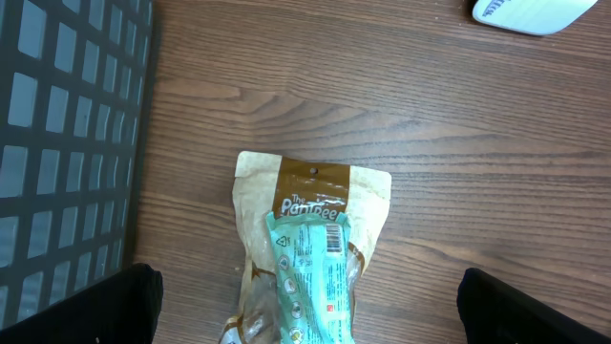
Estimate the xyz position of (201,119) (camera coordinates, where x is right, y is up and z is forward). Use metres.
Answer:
(-0.107, 0.054, 0.319)

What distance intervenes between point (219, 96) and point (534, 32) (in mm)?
320

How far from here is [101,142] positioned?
0.734 ft

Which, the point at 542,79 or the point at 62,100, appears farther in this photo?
the point at 542,79

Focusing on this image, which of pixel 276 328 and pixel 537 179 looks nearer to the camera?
pixel 276 328

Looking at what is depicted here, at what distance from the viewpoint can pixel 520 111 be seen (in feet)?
1.026

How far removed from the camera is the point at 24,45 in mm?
152

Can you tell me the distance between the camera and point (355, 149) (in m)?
0.315

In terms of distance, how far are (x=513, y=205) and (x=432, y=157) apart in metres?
0.095

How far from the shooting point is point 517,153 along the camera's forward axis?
31.2 cm

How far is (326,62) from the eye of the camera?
1.042ft

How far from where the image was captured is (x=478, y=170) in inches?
12.30

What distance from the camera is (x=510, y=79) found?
31.3 cm

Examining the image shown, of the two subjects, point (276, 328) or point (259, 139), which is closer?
point (276, 328)

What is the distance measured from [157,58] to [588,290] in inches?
19.61

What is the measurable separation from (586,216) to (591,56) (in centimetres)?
16.2

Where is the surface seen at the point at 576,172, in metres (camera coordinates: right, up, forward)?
(0.273, 0.000, 0.310)

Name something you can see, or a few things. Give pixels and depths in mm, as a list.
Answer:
- brown pouch [285,186]: 292 mm
